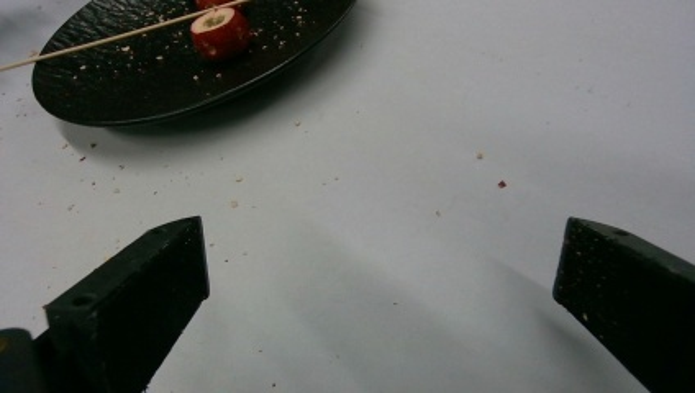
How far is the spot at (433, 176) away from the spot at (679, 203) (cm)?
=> ~7.9 cm
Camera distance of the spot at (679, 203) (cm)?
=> Looks like 11.5 cm.
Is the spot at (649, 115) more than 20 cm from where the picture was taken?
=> nope
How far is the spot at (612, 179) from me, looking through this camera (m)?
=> Its depth is about 0.125 m.
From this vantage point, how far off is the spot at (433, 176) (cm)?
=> The spot at (433, 176) sits about 14.0 cm away.
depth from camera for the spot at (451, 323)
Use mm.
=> 108 mm, roughly.
